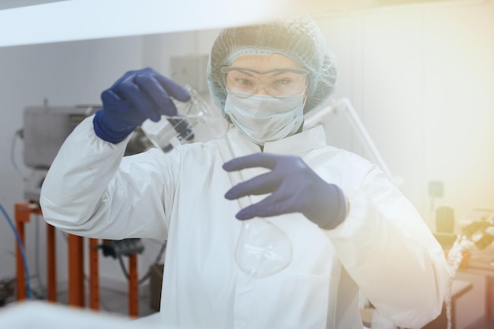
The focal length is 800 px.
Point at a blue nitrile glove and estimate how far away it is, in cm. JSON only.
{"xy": [288, 189], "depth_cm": 123.4}
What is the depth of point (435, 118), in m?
1.708
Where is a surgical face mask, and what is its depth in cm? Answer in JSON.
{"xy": [265, 115], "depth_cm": 139.2}
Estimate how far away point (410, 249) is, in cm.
128.5
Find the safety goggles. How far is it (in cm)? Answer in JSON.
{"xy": [265, 80], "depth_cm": 139.5}
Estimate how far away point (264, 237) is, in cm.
139.6
